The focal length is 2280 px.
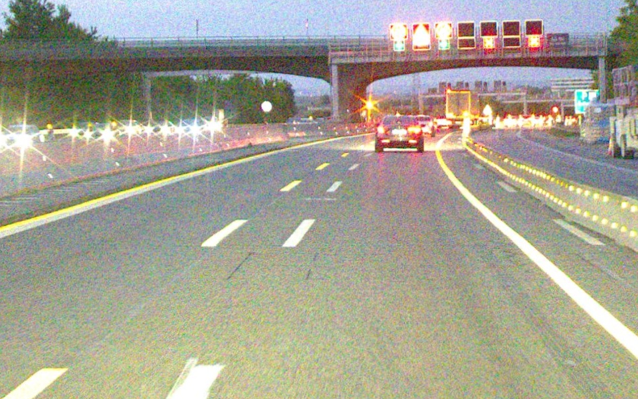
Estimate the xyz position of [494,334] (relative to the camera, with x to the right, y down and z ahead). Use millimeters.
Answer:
(1176, 902, 15250)

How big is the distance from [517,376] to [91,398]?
8.54 feet

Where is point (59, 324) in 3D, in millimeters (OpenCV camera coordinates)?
(-1795, 855, 15861)

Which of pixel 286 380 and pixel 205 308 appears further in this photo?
pixel 205 308

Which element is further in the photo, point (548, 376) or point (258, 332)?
point (258, 332)

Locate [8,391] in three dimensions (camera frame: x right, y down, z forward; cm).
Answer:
(-166, 102, 1224)

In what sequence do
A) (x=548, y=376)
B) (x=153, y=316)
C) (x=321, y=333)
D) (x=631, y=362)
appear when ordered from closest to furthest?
(x=548, y=376) < (x=631, y=362) < (x=321, y=333) < (x=153, y=316)

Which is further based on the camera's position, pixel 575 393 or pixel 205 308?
pixel 205 308

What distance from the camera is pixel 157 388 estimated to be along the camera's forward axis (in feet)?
40.4

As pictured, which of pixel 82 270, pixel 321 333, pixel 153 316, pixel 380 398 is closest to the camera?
pixel 380 398

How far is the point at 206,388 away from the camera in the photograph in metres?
12.4

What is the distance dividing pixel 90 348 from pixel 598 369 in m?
3.23

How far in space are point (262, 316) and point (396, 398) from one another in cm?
470

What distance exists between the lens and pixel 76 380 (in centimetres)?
1281

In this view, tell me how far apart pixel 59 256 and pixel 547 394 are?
1154cm

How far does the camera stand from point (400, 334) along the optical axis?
15358mm

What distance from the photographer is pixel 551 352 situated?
14278 millimetres

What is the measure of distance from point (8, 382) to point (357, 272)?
8638mm

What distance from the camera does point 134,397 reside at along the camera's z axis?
468 inches

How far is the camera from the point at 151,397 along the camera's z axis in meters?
12.0

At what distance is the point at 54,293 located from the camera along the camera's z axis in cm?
1853

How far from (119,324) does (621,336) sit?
3544mm

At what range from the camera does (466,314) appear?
55.2 feet
